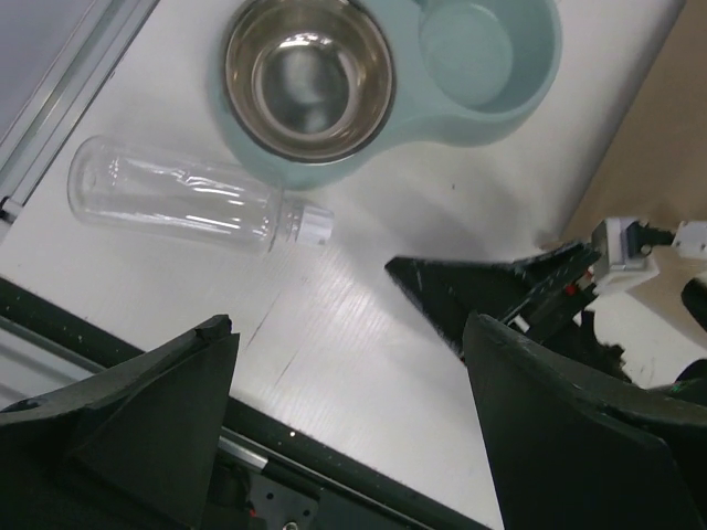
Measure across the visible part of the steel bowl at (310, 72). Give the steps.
Actual size ~ 12.5 cm
Edge pixels: (225, 81), (393, 81)
Size in the image = 393 - 225 = 168 px
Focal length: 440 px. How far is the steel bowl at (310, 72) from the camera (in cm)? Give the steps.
Depth = focal length * actual size / size in the image = 440 * 12.5 / 168 = 32.7 cm
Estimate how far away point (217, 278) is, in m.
0.375
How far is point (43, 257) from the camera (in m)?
0.346
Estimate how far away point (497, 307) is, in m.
0.264
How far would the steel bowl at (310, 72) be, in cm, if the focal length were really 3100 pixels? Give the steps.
Depth = focal length * actual size / size in the image = 3100 * 12.5 / 168 = 230.7 cm
